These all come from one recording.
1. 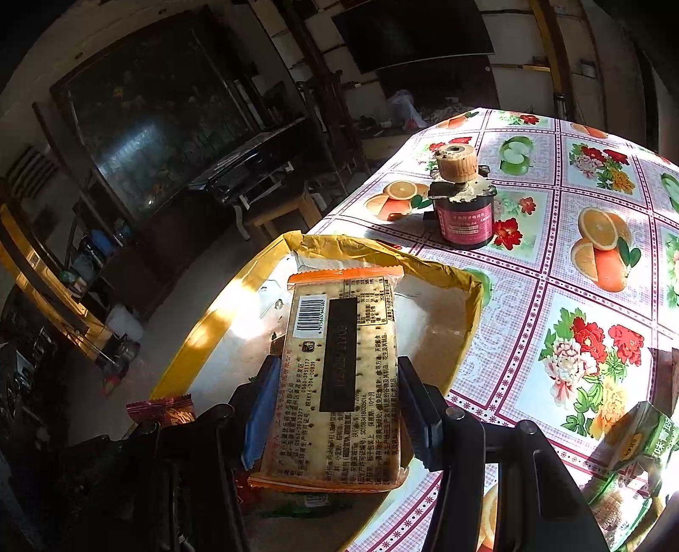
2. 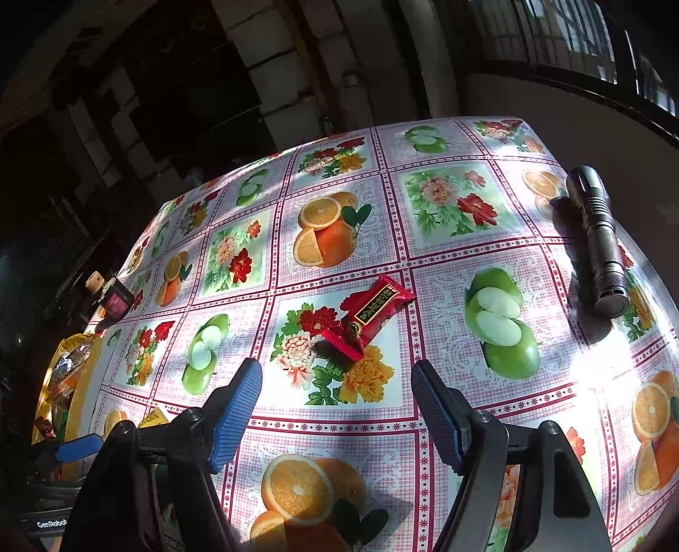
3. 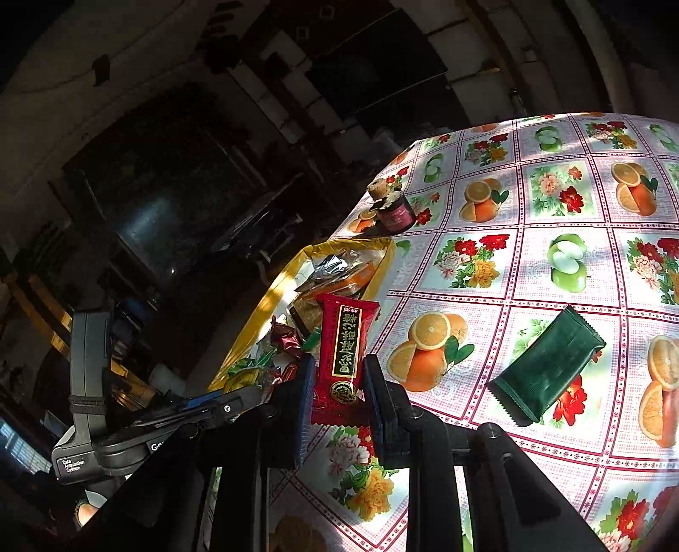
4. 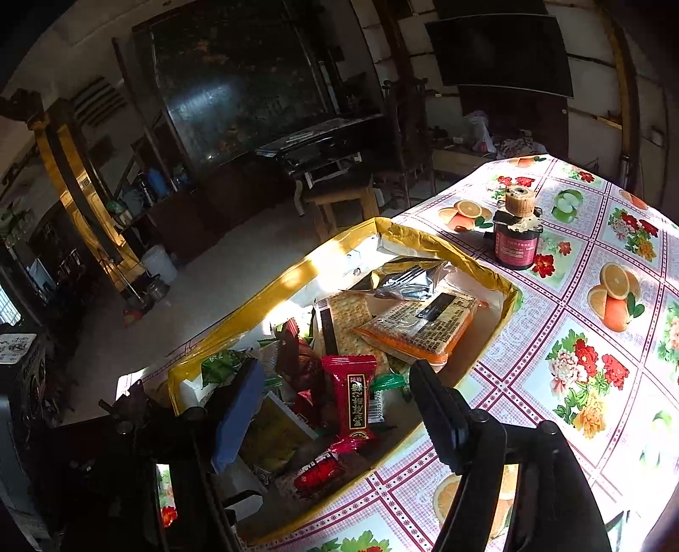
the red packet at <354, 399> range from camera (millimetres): 155
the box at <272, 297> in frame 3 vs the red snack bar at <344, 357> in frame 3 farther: box
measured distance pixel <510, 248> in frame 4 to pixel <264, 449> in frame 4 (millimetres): 301
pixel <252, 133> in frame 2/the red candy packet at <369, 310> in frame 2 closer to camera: red candy packet at <369, 310> in frame 2
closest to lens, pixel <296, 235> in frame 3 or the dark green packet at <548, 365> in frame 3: dark green packet at <548, 365> in frame 3
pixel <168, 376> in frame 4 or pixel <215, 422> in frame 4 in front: pixel <215, 422> in frame 4
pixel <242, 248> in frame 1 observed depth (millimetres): 2187
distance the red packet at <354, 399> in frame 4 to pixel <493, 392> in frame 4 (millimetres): 115
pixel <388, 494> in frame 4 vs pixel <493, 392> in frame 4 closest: pixel <388, 494> in frame 4
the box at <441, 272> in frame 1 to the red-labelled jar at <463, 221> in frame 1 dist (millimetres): 64
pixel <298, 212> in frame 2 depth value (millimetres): 271
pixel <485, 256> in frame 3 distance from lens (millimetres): 268
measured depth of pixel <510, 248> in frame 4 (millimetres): 234
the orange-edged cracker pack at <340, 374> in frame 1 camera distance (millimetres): 111
